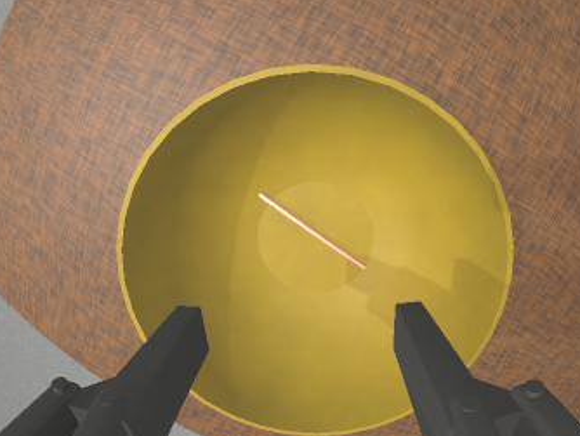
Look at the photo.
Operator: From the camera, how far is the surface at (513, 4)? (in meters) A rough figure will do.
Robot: 0.17 m
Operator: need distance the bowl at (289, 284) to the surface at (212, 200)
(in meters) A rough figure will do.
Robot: 0.07 m
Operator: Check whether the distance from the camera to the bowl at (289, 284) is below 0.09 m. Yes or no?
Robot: no
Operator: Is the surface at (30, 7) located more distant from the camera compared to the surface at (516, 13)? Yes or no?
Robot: yes
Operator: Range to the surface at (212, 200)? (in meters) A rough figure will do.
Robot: 0.19 m
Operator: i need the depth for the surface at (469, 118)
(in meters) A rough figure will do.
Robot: 0.19 m
